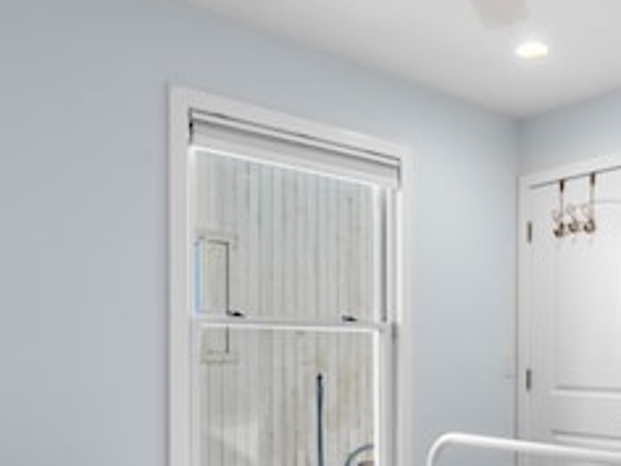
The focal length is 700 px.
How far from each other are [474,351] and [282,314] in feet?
3.37

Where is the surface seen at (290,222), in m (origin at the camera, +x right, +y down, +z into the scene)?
(-0.06, -0.03, 3.05)

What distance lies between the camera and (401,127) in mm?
3290

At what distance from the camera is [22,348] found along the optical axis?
2355 mm

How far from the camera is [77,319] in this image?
2.46 m

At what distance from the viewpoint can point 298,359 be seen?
119 inches

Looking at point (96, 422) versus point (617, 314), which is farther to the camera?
point (617, 314)

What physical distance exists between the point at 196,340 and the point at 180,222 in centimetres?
43

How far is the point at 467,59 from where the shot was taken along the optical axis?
306 centimetres

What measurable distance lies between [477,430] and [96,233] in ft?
6.39

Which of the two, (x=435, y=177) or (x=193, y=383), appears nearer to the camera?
(x=193, y=383)

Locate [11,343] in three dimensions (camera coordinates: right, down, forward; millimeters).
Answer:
(-873, 360, 2344)

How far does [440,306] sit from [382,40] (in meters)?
1.18

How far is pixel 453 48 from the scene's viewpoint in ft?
9.75

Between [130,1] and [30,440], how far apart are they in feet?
4.88

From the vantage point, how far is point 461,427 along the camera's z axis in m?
3.24

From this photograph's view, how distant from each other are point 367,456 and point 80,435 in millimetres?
1256

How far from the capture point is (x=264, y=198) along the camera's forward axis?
2986 millimetres

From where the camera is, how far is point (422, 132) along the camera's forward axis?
3358 millimetres

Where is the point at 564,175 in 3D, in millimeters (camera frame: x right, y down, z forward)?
(1270, -289, 3401)

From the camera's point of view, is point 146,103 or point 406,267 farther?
point 406,267
